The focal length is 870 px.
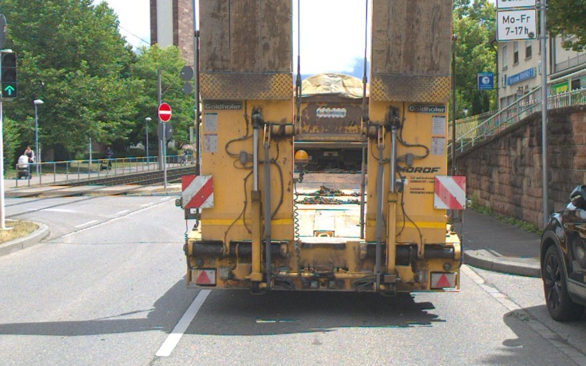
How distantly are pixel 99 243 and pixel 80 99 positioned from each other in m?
45.4

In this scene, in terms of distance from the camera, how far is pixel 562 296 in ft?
25.7

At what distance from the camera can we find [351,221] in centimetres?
857

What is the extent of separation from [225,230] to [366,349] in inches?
68.1

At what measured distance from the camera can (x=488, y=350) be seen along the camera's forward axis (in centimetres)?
721

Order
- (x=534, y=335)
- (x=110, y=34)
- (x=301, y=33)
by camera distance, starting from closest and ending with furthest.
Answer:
1. (x=534, y=335)
2. (x=301, y=33)
3. (x=110, y=34)

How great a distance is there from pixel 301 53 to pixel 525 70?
42.9 m

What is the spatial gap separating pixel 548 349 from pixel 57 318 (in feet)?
14.2

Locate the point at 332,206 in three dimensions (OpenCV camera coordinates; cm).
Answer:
(44, 25, 972)

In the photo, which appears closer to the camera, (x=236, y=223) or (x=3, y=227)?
(x=236, y=223)

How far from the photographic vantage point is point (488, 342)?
7051 millimetres

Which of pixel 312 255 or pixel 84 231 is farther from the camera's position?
pixel 84 231

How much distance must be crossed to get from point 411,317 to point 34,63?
161 ft

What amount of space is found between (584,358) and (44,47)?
58.3 m

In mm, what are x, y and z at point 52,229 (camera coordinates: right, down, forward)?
(-4559, 835, 16856)

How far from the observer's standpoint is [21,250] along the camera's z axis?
1315 cm

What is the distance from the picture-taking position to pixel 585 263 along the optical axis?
23.5 feet

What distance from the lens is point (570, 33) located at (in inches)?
669

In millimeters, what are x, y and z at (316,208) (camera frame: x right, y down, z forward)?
(257, 263, 9579)

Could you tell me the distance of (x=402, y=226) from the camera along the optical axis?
7759mm

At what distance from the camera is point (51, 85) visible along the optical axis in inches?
2161

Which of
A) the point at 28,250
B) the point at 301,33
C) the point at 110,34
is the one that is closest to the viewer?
the point at 301,33

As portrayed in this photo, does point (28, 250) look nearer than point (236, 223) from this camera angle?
No
